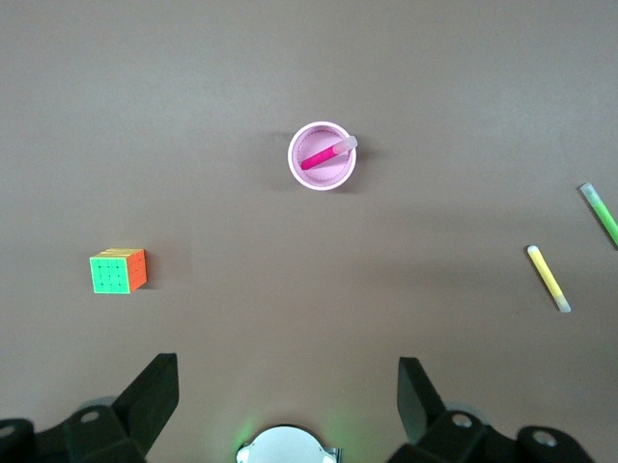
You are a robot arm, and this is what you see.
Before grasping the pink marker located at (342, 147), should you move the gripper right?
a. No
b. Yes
b
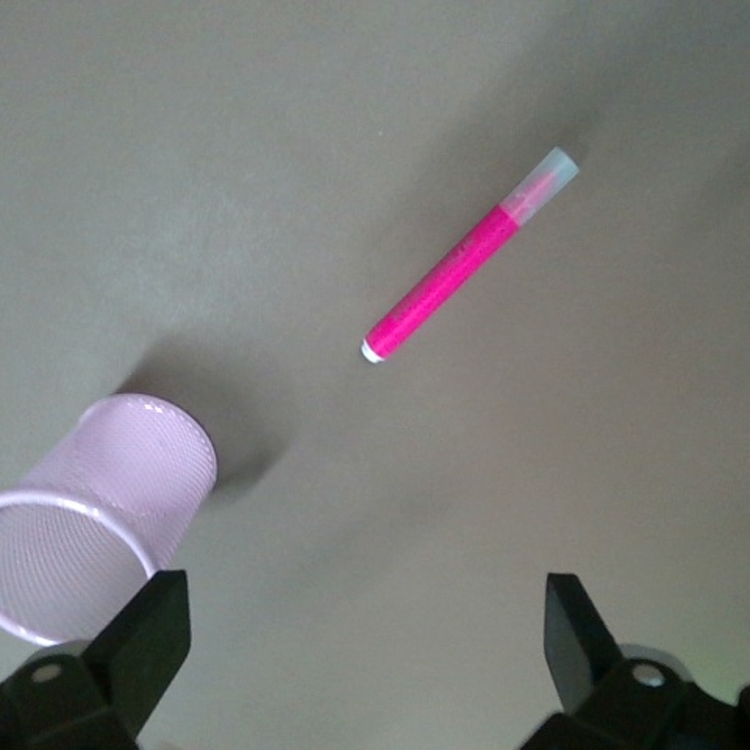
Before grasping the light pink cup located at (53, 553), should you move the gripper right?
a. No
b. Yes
a
